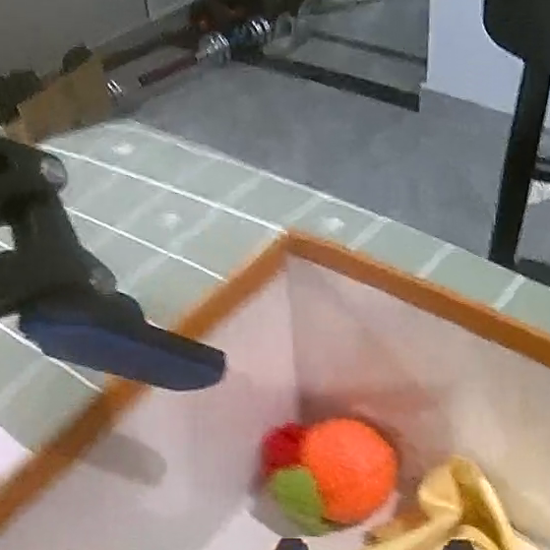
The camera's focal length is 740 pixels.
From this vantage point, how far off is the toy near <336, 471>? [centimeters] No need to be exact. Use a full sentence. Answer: The distance from the camera to the toy near <336, 471> is 28 cm.
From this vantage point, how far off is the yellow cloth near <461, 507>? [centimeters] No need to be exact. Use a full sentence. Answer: The distance from the camera to the yellow cloth near <461, 507> is 28 cm.
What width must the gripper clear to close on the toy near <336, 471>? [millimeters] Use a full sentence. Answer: Edge to edge, the toy near <336, 471> spans 53 mm.
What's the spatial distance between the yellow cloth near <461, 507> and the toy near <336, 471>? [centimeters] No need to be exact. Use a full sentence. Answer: The yellow cloth near <461, 507> and the toy near <336, 471> are 5 cm apart.
